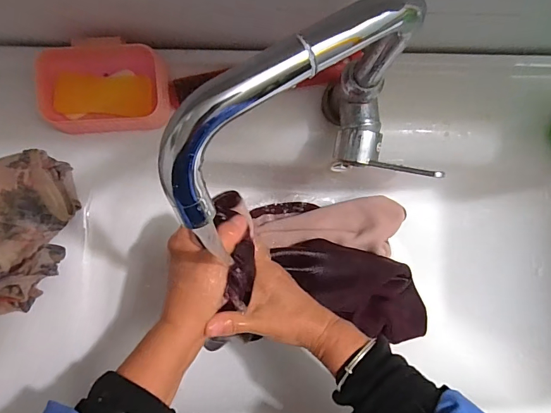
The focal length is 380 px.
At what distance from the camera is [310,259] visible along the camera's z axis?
464 mm

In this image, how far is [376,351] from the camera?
1.080ft

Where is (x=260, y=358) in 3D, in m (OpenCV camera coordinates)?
(-0.019, 0.198, 0.500)

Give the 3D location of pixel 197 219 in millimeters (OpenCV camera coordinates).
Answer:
(-46, 8, 227)

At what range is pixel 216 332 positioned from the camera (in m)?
0.328

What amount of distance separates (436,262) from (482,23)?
344mm

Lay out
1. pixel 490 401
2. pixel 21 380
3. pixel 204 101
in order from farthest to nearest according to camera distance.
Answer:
pixel 490 401 > pixel 21 380 > pixel 204 101

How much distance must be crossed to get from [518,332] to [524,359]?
1.21 inches

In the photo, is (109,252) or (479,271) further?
(479,271)

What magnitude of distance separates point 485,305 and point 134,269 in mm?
451

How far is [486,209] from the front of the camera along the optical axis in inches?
19.97

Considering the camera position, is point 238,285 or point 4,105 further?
point 4,105

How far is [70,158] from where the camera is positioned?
0.420 metres

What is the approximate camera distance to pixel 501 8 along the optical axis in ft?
1.667

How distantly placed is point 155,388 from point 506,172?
469 mm

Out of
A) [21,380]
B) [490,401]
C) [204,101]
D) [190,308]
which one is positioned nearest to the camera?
[204,101]

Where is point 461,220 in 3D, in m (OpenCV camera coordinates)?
(0.258, 0.019, 0.527)

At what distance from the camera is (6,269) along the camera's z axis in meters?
0.332

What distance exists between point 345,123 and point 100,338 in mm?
344

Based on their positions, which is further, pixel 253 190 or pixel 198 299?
pixel 253 190

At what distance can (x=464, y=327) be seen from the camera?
515 mm

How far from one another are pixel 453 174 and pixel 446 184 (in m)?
0.016

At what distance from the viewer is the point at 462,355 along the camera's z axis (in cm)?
50.8
